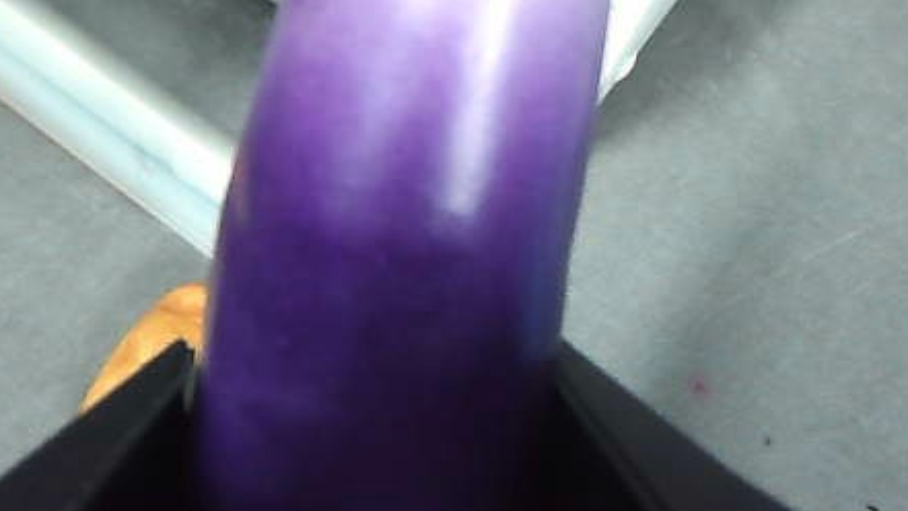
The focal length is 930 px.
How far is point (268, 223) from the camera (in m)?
0.085
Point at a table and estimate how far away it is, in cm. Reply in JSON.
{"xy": [836, 231], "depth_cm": 49.7}
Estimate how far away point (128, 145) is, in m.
0.479
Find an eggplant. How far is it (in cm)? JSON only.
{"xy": [425, 211], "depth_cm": 8.2}
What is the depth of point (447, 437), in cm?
8.4
